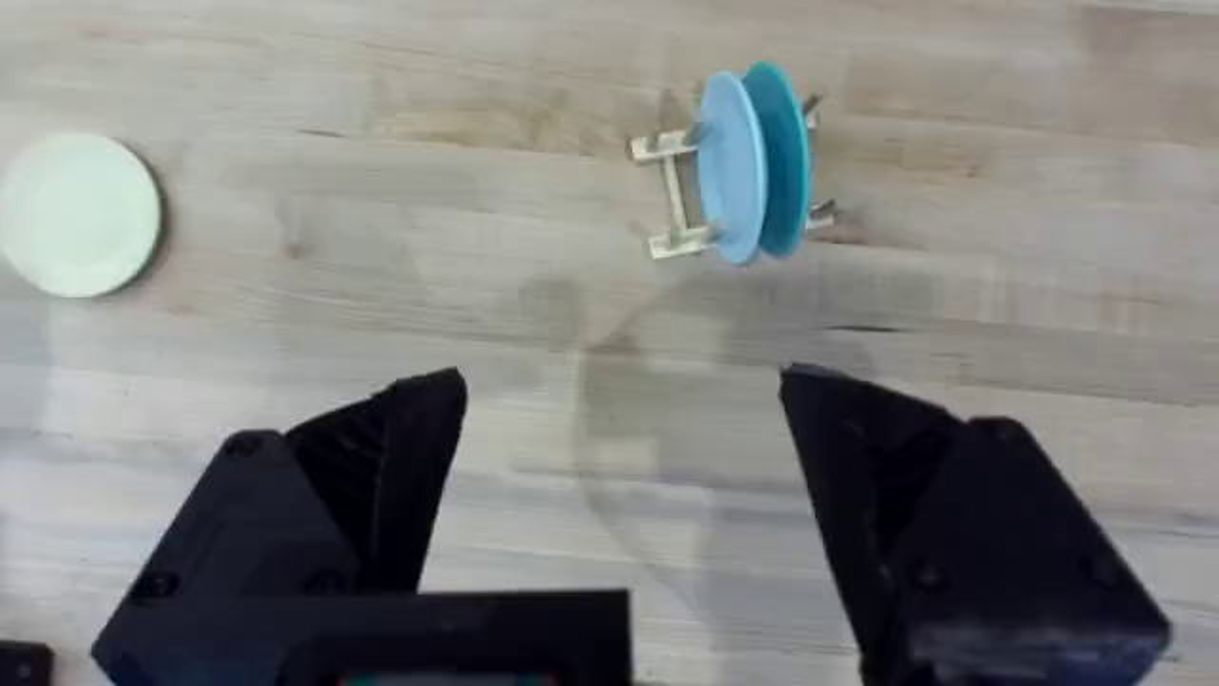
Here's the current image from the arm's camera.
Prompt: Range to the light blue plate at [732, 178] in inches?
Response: around 16.7 in

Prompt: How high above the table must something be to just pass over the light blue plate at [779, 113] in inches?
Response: around 4.6 in

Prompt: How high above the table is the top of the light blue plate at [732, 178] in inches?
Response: around 4.4 in

